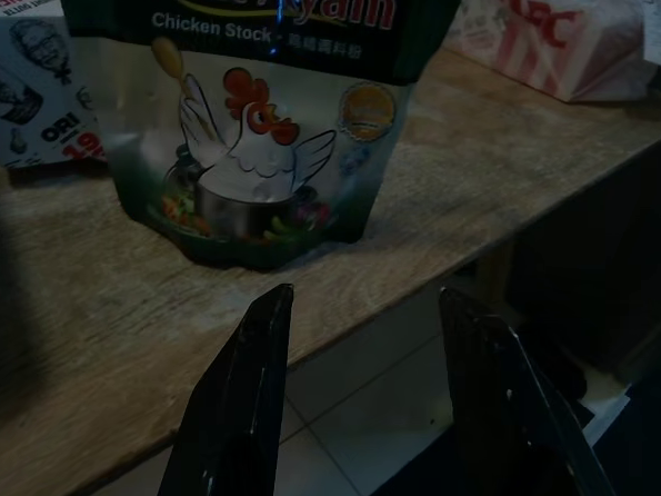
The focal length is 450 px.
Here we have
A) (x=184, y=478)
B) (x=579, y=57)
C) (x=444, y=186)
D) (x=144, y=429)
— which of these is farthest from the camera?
(x=579, y=57)

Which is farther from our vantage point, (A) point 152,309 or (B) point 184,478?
(A) point 152,309

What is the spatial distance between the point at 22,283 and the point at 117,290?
3.6 centimetres

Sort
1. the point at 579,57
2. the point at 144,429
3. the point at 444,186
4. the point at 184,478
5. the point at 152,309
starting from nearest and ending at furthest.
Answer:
the point at 184,478 < the point at 144,429 < the point at 152,309 < the point at 444,186 < the point at 579,57

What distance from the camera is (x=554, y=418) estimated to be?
0.224ft

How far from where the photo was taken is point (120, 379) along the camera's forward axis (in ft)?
0.489

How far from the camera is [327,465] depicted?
752 mm

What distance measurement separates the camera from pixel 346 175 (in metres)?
0.177

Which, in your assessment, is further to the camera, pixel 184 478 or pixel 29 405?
pixel 29 405

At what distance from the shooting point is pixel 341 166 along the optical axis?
0.172m

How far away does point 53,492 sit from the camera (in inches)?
4.80

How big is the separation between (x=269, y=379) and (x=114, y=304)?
0.392 ft

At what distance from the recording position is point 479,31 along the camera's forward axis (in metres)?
0.427

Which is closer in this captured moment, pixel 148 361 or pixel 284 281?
pixel 148 361

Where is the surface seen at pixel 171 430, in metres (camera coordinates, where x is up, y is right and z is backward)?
(-0.056, -0.049, -0.138)

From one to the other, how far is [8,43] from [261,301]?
0.568 ft

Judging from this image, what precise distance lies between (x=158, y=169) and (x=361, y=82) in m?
0.084

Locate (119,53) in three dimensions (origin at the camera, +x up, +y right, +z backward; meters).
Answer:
(0.062, -0.068, -0.144)

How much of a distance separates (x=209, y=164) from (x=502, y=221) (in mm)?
157

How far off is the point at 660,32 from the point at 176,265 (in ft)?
1.303

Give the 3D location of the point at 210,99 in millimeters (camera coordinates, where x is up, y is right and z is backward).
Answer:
(48, -39, -147)

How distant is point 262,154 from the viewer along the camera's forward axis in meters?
0.159

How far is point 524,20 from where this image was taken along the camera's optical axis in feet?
1.273
